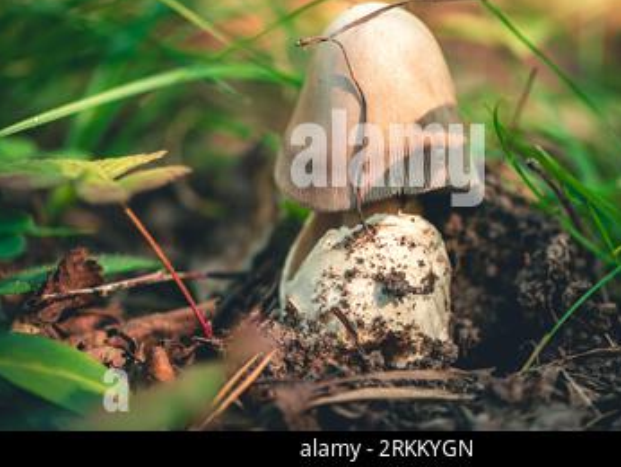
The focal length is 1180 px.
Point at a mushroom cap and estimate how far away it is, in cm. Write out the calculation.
Position in the image: (388, 101)
Edge pixels: (340, 211), (406, 11)
Size in the image = √((406 - 340)² + (211 - 11)²) = 211 px
Real size ≈ 5.3 cm
Depth = focal length · real size / size in the image = 1180 · 5.3 / 211 = 29.6 cm
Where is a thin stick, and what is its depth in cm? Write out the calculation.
Position in the image: (122, 284)
Edge pixels: (38, 299), (207, 273)
Size in the image = √((207 - 38)² + (299 - 273)²) = 171 px
Real size ≈ 4.5 cm
Depth = focal length · real size / size in the image = 1180 · 4.5 / 171 = 31.1 cm
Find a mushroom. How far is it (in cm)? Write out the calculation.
Position in the image: (372, 182)
Edge pixels: (368, 343), (376, 2)
Size in the image = √((376 - 368)² + (343 - 2)²) = 341 px
Real size ≈ 8.6 cm
Depth = focal length · real size / size in the image = 1180 · 8.6 / 341 = 29.8 cm
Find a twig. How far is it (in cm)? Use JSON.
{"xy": [386, 9], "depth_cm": 30.1}
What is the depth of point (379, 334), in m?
0.289
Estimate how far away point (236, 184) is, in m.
0.416
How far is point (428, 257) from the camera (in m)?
0.300
